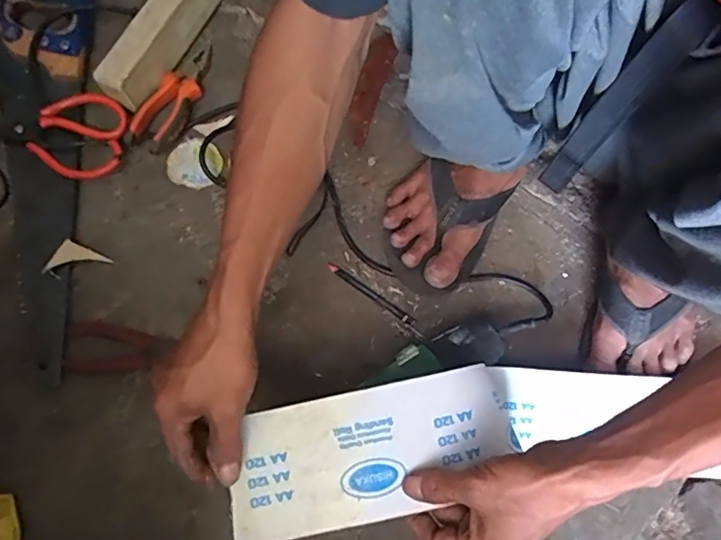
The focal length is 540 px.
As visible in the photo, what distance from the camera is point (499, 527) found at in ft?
1.206

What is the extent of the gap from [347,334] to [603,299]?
272mm

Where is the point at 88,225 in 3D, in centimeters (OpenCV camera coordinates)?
(-30.0, -4.9, 59.9)

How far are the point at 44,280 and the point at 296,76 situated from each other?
374 millimetres

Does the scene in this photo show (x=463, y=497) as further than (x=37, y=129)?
No

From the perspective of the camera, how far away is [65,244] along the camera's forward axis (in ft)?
1.895

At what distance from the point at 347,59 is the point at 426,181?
226 mm

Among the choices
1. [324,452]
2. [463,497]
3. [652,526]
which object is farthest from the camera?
[652,526]

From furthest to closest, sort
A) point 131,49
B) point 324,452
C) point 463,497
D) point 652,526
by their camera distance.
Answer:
point 131,49, point 652,526, point 324,452, point 463,497

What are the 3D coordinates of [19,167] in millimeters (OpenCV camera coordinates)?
(-385, -116, 612)

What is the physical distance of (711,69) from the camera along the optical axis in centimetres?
30.5

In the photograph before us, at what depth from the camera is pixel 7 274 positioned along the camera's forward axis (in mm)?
571

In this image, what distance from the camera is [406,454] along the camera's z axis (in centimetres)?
43.1

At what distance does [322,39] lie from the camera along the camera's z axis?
1.241ft

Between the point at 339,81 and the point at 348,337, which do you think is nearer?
the point at 339,81

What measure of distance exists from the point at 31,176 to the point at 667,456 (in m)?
0.666

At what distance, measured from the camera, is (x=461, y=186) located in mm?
567

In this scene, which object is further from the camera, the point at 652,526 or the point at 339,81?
the point at 652,526

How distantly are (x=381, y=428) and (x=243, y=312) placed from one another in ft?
0.487

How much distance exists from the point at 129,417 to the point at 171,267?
16.1 cm

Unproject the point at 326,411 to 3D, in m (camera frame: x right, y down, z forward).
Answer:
(-0.028, 0.116, 0.443)

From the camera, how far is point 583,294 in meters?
0.598

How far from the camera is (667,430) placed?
35.6 centimetres
